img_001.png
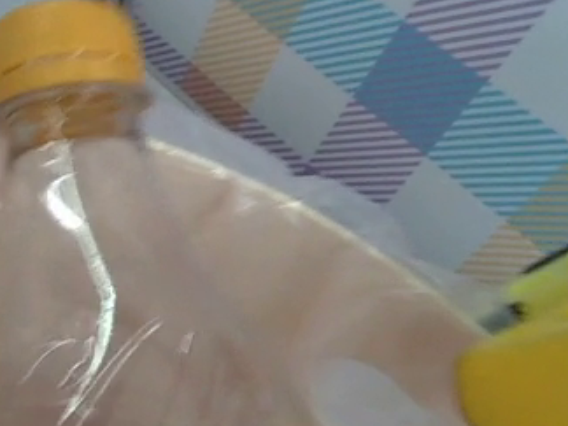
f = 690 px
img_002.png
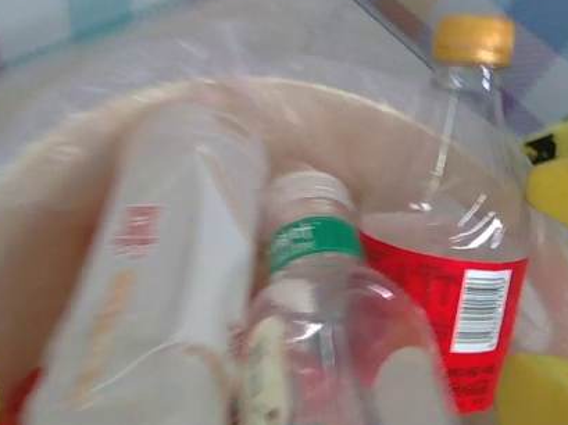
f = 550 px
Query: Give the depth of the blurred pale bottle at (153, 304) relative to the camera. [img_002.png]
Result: 17.9 cm.
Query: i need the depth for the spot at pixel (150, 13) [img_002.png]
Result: 69.0 cm.
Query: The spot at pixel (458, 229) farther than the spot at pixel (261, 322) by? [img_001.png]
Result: 50.2 cm.
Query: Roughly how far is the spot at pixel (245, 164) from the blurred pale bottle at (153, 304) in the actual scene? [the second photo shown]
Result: 7.6 cm.
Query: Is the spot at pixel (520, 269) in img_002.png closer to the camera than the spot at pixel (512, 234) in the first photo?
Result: Yep.
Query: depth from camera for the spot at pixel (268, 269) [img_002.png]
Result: 21.8 cm.
